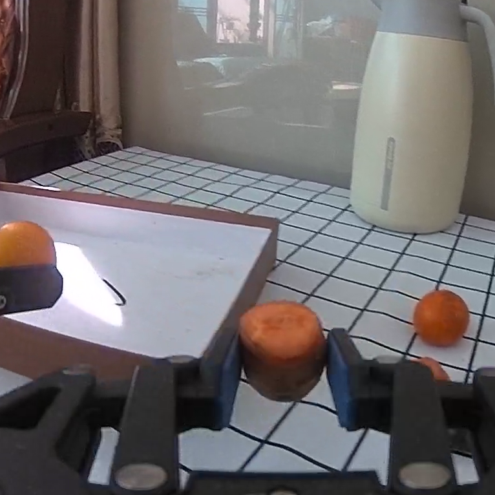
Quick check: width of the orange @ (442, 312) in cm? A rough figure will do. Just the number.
4
